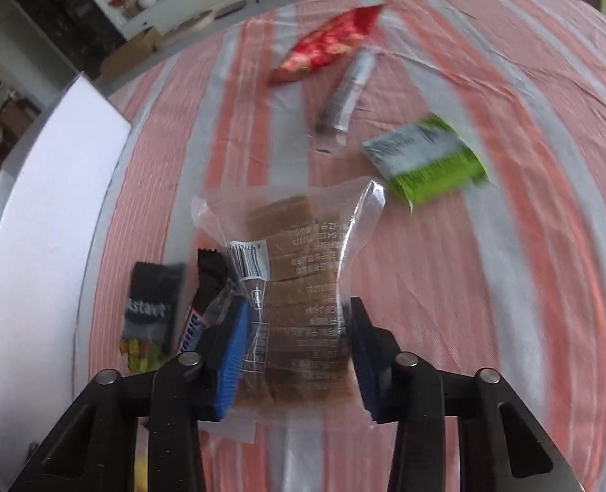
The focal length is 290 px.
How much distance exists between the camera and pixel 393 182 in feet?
0.434

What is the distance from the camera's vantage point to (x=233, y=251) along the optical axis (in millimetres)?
122

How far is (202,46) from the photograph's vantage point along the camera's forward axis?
30.5cm

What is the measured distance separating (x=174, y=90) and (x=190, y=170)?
0.155m

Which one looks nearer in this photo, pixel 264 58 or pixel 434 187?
pixel 434 187

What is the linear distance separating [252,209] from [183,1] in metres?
2.856

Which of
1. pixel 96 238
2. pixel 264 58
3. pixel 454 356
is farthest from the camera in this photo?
pixel 264 58

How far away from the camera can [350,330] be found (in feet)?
0.333

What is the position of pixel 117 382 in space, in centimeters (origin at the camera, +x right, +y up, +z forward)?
(-5.2, -4.0, 6.2)

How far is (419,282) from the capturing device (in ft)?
0.400

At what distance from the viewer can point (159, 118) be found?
25.3cm

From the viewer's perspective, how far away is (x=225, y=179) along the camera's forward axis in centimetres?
18.3

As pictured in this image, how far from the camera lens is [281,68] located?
194 millimetres

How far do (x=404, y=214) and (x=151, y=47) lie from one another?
9.397 feet

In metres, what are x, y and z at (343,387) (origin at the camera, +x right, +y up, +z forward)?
(0.016, -0.056, 0.102)

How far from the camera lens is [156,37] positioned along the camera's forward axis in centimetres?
187.8

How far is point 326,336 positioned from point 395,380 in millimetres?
38

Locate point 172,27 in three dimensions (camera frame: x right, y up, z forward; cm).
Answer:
(-123.6, 207.0, 190.5)

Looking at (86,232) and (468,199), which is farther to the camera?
(86,232)

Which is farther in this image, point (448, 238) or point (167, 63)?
point (167, 63)

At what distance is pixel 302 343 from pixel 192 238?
10.5cm

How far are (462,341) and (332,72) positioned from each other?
20.5cm

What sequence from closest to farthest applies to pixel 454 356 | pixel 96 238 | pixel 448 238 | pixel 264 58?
pixel 454 356
pixel 448 238
pixel 96 238
pixel 264 58
